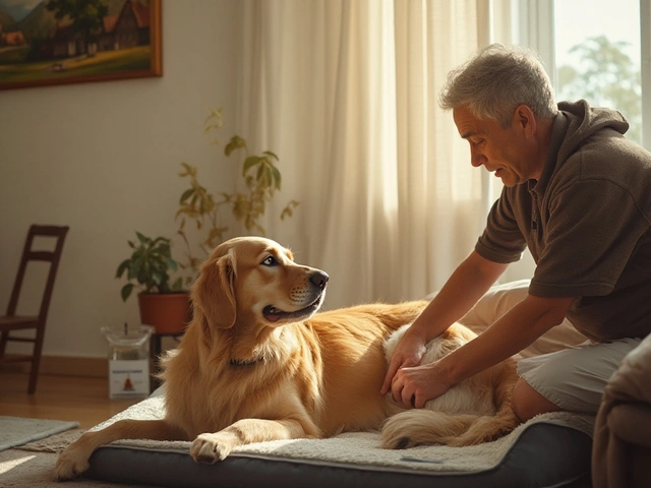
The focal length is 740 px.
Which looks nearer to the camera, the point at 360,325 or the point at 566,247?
the point at 566,247

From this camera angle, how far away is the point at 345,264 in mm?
3557

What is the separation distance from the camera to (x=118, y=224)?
4191mm

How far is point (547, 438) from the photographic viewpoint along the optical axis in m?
1.59

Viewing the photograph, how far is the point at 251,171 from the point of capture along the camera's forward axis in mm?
3707

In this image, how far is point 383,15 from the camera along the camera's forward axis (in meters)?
3.51

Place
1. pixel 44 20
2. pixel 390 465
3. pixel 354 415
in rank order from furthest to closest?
1. pixel 44 20
2. pixel 354 415
3. pixel 390 465

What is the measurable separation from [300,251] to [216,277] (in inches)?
68.4

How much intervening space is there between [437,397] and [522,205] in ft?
1.85

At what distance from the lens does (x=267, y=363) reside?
1984 mm

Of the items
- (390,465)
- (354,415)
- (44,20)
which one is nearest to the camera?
(390,465)

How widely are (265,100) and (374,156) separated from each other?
0.64 meters

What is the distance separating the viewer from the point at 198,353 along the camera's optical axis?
79.0 inches

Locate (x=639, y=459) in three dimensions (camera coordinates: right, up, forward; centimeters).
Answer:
(58, -40, 137)

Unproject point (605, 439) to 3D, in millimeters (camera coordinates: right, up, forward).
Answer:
(537, -375, 1420)

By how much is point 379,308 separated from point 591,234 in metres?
0.97

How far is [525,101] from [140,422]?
4.33 ft

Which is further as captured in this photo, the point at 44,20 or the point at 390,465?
the point at 44,20

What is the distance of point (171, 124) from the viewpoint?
4082mm

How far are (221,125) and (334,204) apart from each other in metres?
0.79

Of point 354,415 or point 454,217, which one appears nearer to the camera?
point 354,415

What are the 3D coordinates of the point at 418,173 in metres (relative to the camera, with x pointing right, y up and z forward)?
(0.43, 0.32, 3.40)

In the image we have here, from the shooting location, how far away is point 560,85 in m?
3.33
